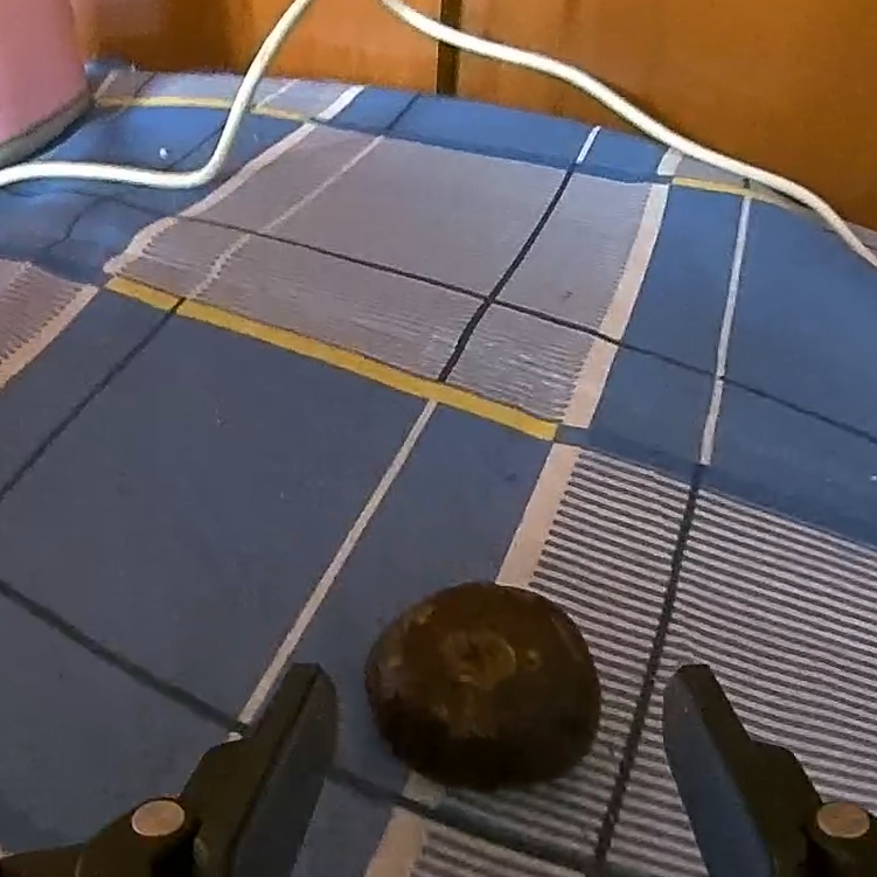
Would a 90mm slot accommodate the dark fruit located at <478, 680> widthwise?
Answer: yes
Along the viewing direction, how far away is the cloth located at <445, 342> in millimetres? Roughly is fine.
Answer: 220mm
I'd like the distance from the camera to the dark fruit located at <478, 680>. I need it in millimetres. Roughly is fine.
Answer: 128mm
